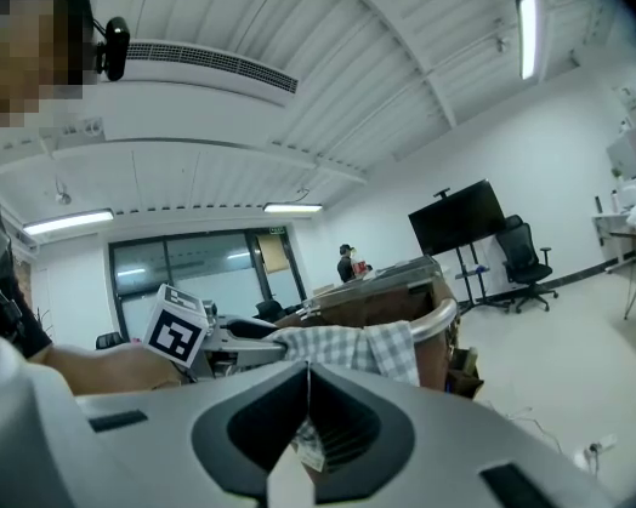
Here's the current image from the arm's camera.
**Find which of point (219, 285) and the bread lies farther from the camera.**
no bread visible

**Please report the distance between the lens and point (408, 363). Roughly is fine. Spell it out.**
sixteen centimetres

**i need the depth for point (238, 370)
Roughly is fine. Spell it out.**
twenty-two centimetres

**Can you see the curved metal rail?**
yes

